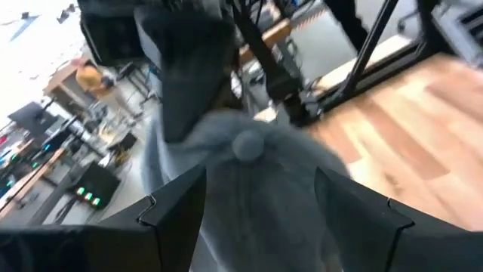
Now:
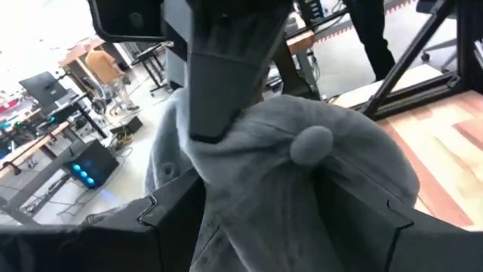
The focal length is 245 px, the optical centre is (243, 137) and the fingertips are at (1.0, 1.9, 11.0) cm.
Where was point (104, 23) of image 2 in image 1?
[100, 53]
